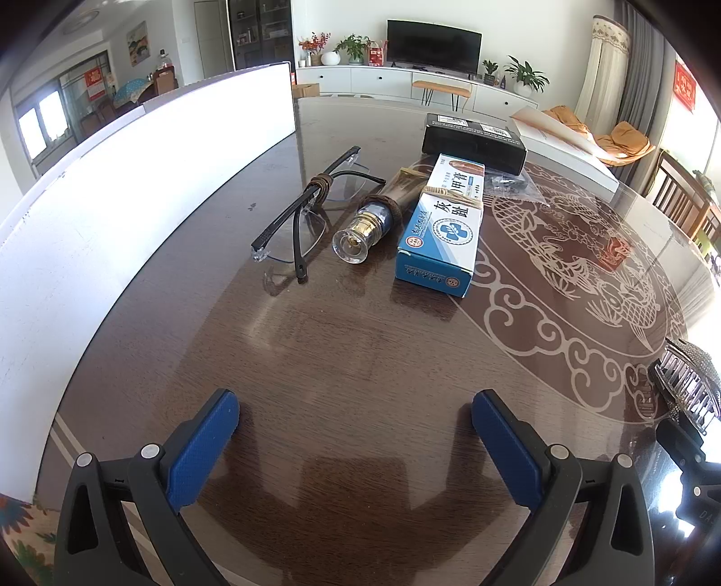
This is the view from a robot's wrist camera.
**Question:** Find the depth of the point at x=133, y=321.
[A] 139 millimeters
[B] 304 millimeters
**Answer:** [A] 139 millimeters

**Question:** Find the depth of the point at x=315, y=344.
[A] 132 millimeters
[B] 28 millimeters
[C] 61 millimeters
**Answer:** [A] 132 millimeters

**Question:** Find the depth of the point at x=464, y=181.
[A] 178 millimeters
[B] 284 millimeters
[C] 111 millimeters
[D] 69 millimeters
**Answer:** [A] 178 millimeters

